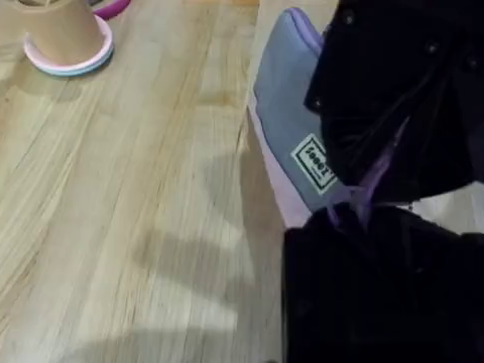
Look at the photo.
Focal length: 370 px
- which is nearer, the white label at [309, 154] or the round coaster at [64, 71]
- the white label
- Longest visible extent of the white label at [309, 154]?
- 29 millimeters
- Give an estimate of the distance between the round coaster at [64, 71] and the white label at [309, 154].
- 270 millimeters
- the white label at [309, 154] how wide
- 16 millimeters
